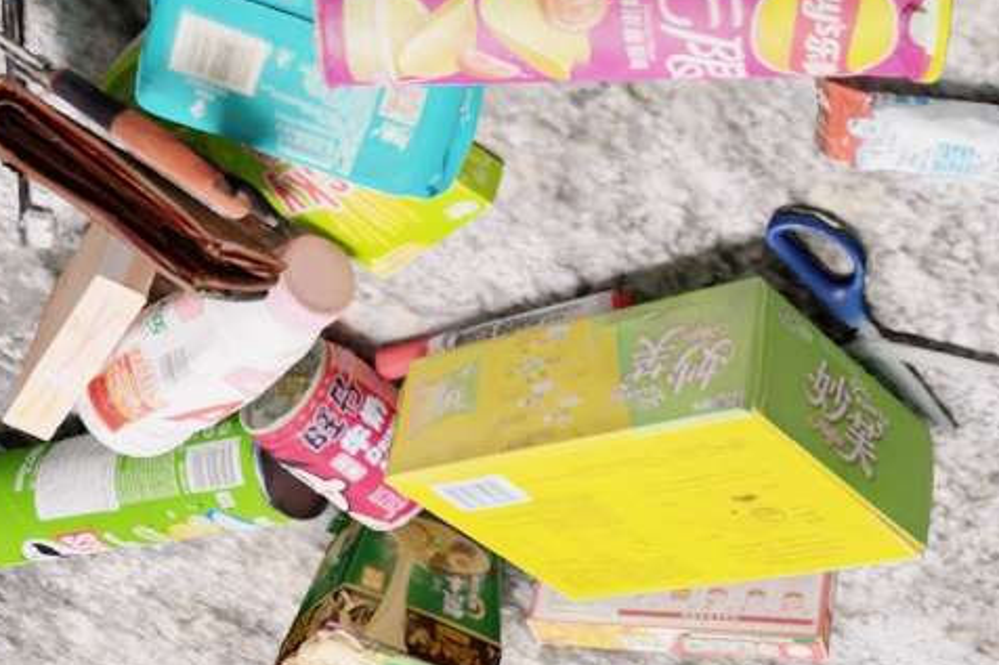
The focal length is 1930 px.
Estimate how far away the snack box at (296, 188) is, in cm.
82.5
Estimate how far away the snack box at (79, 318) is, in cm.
90.8
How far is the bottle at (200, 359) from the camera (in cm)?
92.2
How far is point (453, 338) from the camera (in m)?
0.914
